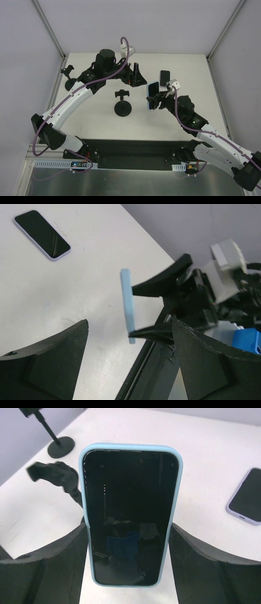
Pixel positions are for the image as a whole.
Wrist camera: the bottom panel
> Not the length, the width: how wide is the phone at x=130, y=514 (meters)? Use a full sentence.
The width of the phone at x=130, y=514 is 0.075 m.
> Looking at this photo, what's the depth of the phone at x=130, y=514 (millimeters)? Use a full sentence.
Looking through the camera, the phone at x=130, y=514 is about 134 mm away.
